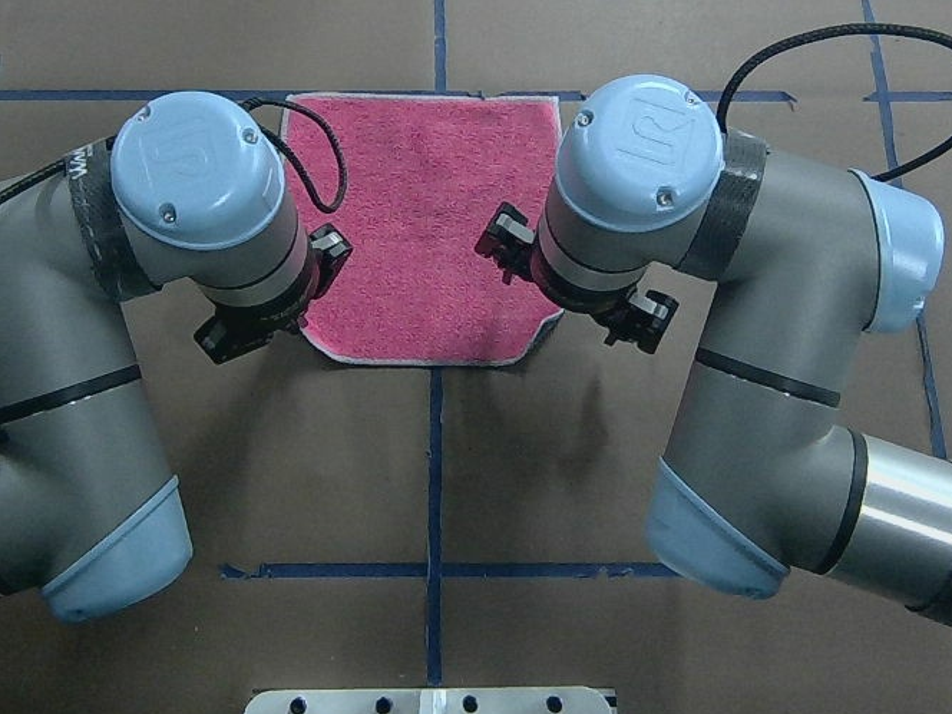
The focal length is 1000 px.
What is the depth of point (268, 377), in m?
0.806
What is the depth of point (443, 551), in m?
0.761
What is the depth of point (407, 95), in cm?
89.3
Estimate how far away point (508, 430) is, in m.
0.794
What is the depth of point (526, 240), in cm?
69.8
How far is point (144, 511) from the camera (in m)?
0.492
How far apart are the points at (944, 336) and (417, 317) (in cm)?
43.2
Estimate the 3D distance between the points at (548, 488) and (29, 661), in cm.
40.2
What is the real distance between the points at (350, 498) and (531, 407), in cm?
15.7
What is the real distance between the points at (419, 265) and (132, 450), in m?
0.369
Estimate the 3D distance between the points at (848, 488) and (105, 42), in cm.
72.7
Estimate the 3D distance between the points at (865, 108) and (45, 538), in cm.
74.1
